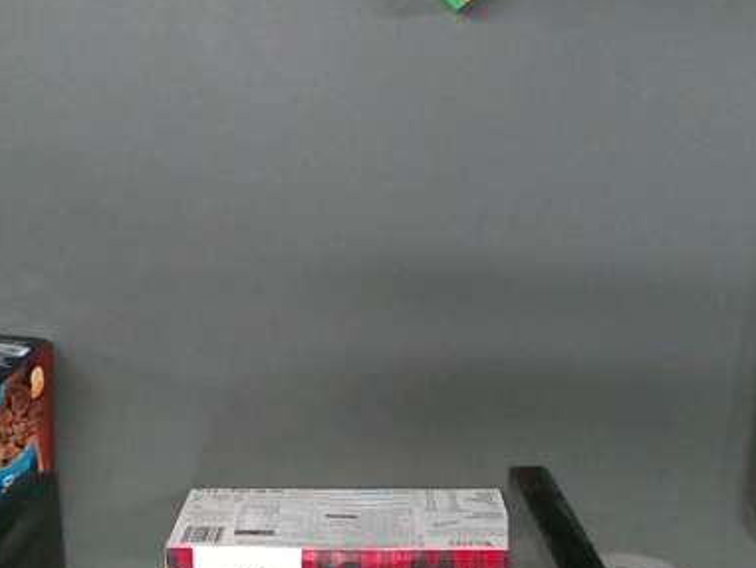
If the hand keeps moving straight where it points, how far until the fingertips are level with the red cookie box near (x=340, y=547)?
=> around 12.3 inches
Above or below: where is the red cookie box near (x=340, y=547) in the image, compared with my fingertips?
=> below
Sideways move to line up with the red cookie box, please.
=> 0.7 inches to the right
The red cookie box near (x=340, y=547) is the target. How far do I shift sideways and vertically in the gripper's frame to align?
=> 0.7 inches to the right, 8.5 inches down
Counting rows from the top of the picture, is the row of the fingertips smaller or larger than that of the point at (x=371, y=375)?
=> larger
